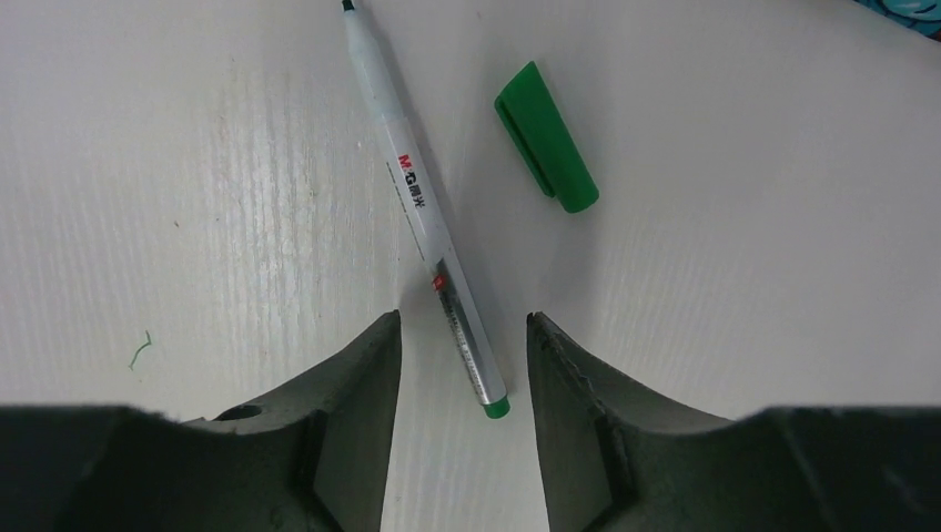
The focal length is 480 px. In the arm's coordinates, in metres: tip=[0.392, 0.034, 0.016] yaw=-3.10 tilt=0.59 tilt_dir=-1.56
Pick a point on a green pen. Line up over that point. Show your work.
Green pen: pixel (412, 188)
Where the gripper would land: (462, 320)
Gap right in the image ≈ -0.014 m
Gap up in the image ≈ 0.041 m
Image right, in the arm's axes = (cos(yaw), sin(yaw)) = (cos(-3.10), sin(-3.10)) = (-0.999, -0.042)
Image up, in the arm's axes = (-sin(yaw), cos(yaw)) = (0.042, -0.999)
Move = gap right × image right + gap up × image up = -0.014 × (-0.999, -0.042) + 0.041 × (0.042, -0.999) = (0.016, -0.040) m
Target = tip + move = (0.392, 0.034) + (0.016, -0.040) = (0.408, -0.006) m
Length of the move = √(0.016² + (-0.040)²) = 0.043 m
Already lined up (within 0.02 m)? 0.043 ≥ 0.02, so no
